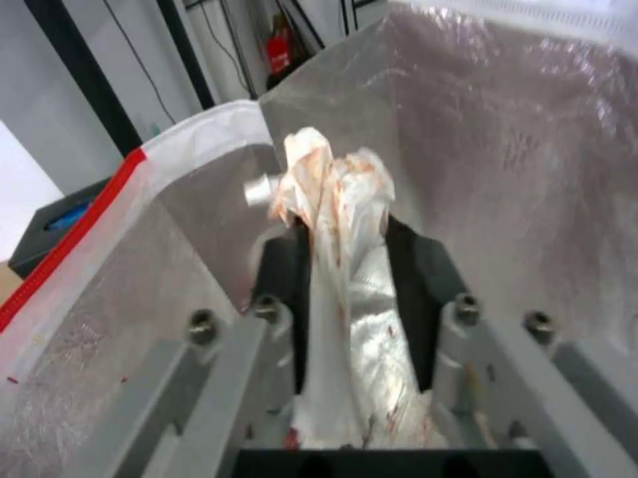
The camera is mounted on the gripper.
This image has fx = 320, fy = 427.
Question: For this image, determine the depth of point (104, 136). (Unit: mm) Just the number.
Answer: 807

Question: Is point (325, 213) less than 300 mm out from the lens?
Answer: Yes

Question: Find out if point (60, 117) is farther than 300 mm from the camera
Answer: Yes

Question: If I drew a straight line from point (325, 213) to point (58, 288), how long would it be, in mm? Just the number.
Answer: 164

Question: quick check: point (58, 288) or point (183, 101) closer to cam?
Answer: point (58, 288)

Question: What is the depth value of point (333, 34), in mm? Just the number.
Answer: 2778

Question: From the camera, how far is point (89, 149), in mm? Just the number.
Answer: 763

